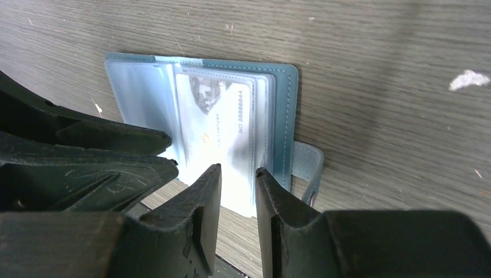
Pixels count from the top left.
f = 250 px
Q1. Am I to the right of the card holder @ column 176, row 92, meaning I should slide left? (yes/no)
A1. Yes

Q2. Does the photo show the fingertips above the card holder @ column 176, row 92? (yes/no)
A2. No.

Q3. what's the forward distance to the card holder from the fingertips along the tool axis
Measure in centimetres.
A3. The along-axis distance from the fingertips to the card holder works out to 4.9 centimetres.

